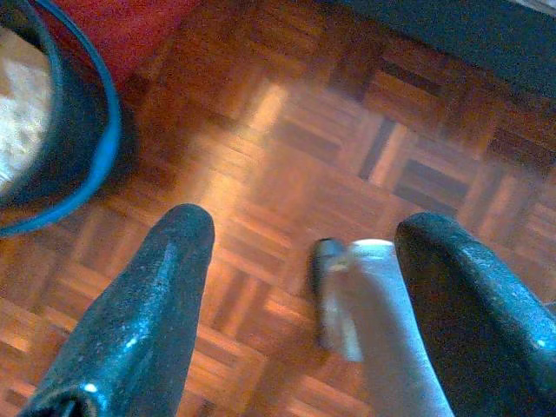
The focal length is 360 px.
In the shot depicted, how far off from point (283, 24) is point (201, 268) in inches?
26.08

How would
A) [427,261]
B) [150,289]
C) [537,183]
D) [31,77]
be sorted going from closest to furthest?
[150,289] → [427,261] → [31,77] → [537,183]

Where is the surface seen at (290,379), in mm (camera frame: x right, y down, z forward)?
(20, 315, 638)

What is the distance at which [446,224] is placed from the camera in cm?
8.5

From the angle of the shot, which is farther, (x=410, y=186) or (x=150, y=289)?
(x=410, y=186)

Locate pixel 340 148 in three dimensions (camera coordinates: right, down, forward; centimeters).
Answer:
(11.2, -10.9, 63.8)

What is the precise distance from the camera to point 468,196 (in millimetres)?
633

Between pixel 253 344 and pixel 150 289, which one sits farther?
pixel 253 344

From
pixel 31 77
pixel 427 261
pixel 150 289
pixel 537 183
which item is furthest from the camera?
pixel 537 183

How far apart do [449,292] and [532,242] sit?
2.288 ft

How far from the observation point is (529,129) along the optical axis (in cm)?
62.4

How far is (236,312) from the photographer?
0.65m

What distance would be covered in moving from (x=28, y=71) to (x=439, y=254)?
602 millimetres

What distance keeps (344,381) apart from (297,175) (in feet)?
1.26

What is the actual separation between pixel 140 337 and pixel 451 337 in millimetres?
61

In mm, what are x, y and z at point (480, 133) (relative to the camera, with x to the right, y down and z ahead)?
(370, -138, 633)

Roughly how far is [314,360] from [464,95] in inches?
21.97

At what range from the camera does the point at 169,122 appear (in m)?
0.66

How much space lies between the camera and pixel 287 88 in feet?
2.11

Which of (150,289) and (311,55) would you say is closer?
(150,289)

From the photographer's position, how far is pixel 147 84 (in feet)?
2.16

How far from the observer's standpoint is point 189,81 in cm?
65.6

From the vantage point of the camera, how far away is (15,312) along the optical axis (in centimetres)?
66.7
